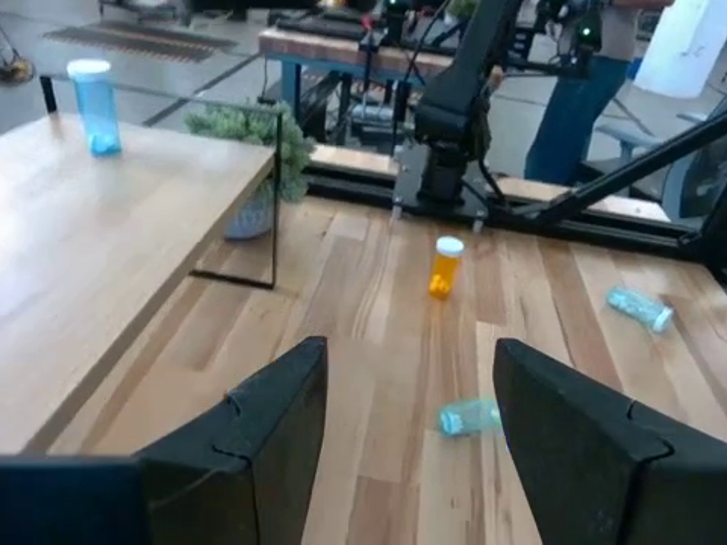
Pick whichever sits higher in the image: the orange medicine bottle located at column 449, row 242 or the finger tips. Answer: the orange medicine bottle located at column 449, row 242
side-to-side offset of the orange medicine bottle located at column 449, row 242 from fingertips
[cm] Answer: 6.2 cm to the right
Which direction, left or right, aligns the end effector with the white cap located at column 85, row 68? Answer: left
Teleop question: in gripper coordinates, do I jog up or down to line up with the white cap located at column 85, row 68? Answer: up
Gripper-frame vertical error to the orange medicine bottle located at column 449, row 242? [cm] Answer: 8.2 cm down
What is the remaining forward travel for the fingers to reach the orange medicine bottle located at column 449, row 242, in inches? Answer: about 15.0 in
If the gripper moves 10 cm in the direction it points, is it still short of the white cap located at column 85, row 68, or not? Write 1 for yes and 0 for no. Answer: 1
